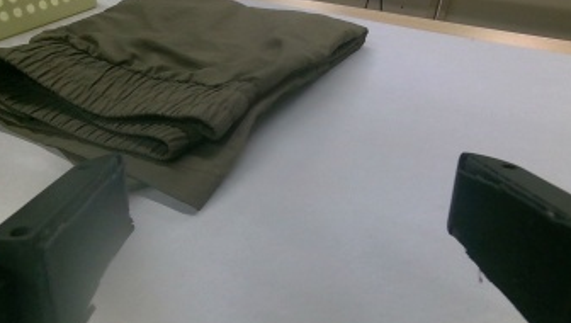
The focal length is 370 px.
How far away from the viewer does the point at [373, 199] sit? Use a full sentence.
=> Along the camera's viewing axis, the point at [373, 199] is 20.5 cm out.
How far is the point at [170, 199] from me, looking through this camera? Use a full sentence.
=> The camera is separated from the point at [170, 199] by 19.9 cm.
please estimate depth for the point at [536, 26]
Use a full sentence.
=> From where the picture was taken, the point at [536, 26] is about 126.4 cm away.
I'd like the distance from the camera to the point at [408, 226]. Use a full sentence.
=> As far as I can tell, the point at [408, 226] is 19.1 cm from the camera.
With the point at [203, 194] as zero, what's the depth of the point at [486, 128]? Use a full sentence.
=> Depth-wise, the point at [486, 128] exceeds the point at [203, 194] by 6.4 cm.
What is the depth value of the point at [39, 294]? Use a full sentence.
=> The distance from the camera to the point at [39, 294] comes out to 5.9 cm.
